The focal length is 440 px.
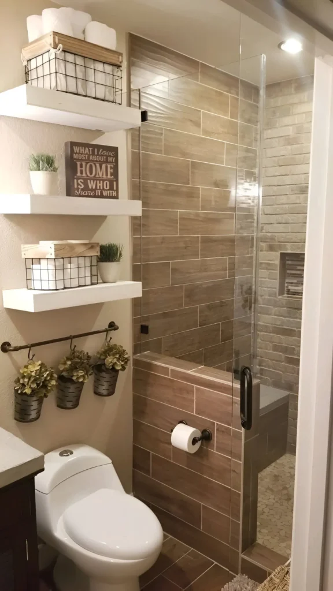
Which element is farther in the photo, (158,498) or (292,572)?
(158,498)

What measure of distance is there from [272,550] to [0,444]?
132 centimetres

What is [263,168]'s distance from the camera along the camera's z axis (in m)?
2.52

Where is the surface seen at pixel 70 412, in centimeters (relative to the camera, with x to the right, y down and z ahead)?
(-48, 59, 223)

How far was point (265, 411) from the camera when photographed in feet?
6.80

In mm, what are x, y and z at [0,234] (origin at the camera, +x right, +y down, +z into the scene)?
(-701, -257, 1870)

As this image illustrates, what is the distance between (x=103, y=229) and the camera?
2.28m

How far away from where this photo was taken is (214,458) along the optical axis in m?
2.11

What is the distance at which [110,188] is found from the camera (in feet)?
6.82

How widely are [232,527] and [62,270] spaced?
142 cm

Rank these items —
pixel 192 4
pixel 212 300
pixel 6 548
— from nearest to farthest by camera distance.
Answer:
1. pixel 6 548
2. pixel 192 4
3. pixel 212 300

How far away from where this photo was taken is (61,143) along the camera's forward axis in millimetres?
2053

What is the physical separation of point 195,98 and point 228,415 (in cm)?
181

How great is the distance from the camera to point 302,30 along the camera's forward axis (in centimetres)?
63

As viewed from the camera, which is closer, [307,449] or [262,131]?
[307,449]

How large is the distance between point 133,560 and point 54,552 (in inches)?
25.7

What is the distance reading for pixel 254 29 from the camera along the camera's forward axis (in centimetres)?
217

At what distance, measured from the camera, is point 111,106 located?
1907 millimetres

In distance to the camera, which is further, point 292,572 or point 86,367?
point 86,367

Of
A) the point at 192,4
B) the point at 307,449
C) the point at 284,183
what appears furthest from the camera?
the point at 284,183

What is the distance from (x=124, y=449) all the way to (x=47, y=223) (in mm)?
1342

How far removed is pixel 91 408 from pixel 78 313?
0.52 meters

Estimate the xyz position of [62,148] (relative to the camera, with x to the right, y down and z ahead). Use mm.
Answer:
(-481, -682, 2057)
